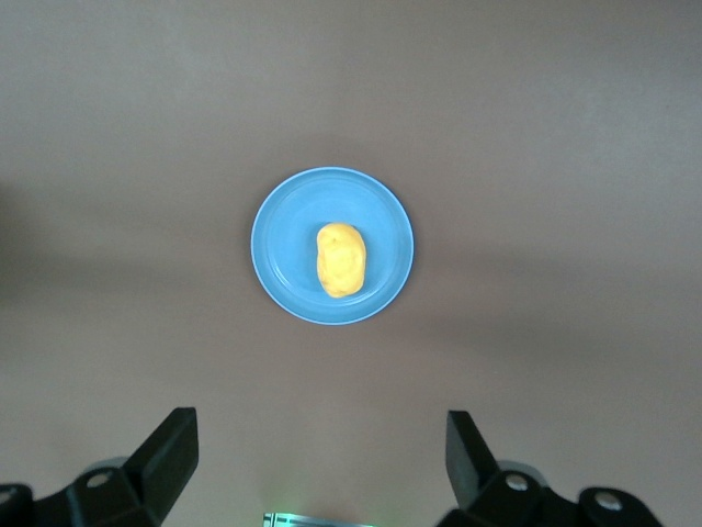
Centering the claw on the blue plate at column 320, row 197 means moving it 2.6 centimeters left and 10.1 centimeters up.
The image puts the blue plate at column 320, row 197 at a depth of 52.1 centimeters.
